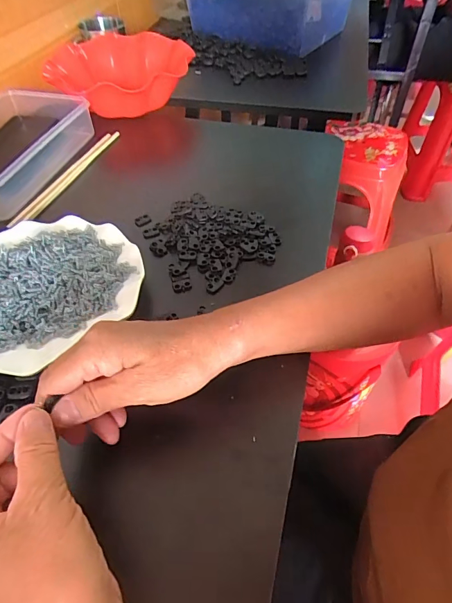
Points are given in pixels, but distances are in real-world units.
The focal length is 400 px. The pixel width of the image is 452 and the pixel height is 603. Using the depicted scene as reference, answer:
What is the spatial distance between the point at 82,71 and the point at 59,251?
0.50 meters

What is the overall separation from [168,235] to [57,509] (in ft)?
1.02

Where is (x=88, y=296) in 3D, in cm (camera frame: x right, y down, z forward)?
(-12.4, -0.5, 36.1)

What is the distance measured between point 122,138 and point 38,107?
0.460ft

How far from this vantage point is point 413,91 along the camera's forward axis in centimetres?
175.3

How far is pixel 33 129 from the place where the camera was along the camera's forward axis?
25.76 inches

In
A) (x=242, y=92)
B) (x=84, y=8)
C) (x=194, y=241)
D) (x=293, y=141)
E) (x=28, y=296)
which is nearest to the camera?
(x=28, y=296)

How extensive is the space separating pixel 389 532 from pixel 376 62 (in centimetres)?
139.1

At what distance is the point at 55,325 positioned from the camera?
351 millimetres

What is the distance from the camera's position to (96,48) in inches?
28.66

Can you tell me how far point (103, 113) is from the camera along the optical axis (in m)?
0.63

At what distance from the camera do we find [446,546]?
259 mm

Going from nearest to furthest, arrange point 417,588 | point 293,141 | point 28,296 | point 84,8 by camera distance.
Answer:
point 417,588 → point 28,296 → point 293,141 → point 84,8

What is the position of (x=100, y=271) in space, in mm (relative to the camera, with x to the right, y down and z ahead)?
(-117, -28, 374)

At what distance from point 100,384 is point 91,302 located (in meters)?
0.13

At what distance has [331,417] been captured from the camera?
1012 mm

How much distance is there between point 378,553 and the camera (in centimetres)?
31.1

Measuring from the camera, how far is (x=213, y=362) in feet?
0.85

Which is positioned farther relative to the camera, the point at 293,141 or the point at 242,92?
the point at 242,92

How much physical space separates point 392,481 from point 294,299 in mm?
183

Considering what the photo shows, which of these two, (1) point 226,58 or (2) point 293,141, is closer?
(2) point 293,141

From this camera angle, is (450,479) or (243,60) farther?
(243,60)

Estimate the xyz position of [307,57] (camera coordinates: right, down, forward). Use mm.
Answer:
(166, -497, 810)
